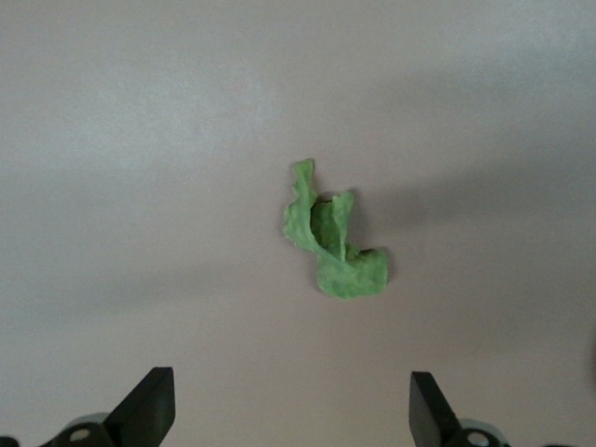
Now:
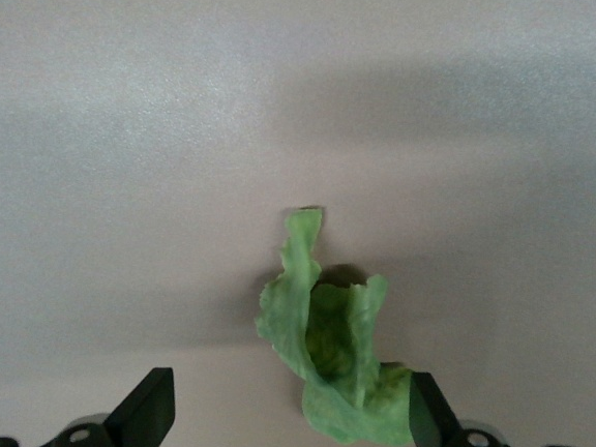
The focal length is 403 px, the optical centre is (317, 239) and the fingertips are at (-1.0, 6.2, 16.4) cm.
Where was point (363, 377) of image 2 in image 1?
[344, 243]
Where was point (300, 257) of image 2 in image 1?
[303, 185]
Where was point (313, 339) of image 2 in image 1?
[315, 231]
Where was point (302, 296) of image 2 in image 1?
[307, 205]
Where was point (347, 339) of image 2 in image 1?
[334, 228]
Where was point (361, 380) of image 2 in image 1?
[343, 244]
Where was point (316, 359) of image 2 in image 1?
[318, 241]
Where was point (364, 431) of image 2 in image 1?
[348, 277]
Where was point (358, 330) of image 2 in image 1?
[338, 220]
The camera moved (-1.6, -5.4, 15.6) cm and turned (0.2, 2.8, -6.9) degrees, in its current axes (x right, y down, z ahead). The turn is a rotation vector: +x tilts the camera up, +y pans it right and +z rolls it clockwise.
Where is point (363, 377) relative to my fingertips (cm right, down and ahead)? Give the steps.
Match in image 1: (344, 243)
Lens distortion: small
With the camera's turn undone = (344, 243) rotated by (-0.2, -2.8, 6.9) degrees = (324, 246)
Disparity in y = 246 - 377 = -131 px
Pixels from centre = 246 - 239 = 7 px
Depth = (focal length × move down - pixels from centre × move ahead) / disparity = (403 × (-5.4) - 7 × 15.6) / (-131) = (-2176.2 - 109.2) / (-131) = -2285.4 / (-131) = 17.4 cm
Right of the camera = (x - centre x) × depth / focal length = (363 - 317) × 17.4 / 403 = 2.0 cm
Down from the camera = (y - centre y) × depth / focal length = (377 - 239) × 17.4 / 403 = 6.0 cm
From the fingertips = (right, down, depth) - fingertips = (2.0, 6.0, 17.4) - (-1.0, 6.2, 16.4) = (3.0, -0.2, 1.0) cm
If I closed now, would that point be between the fingertips? maybe
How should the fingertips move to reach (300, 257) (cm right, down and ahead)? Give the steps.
Match in image 1: (303, 185)
Lens distortion: small
With the camera's turn undone = (303, 185) rotated by (-0.2, -2.8, 6.9) degrees = (290, 184)
Disparity in y = 184 - 257 = -73 px
Pixels from centre = 184 - 239 = -55 px
Depth = (focal length × move down - pixels from centre × move ahead) / disparity = (403 × (-5.4) - (-55) × 15.6) / (-73) = (-2176.2 - (-858)) / (-73) = -1318.2 / (-73) = 18.1 cm
Right of the camera = (x - centre x) × depth / focal length = (300 - 317) × 18.1 / 403 = -0.8 cm
Down from the camera = (y - centre y) × depth / focal length = (257 - 239) × 18.1 / 403 = 0.8 cm
From the fingertips = (right, down, depth) - fingertips = (-0.8, 0.8, 18.1) - (-1.0, 6.2, 16.4) = (0.2, -5.4, 1.7) cm
If I closed now, would that point be between the fingertips? no
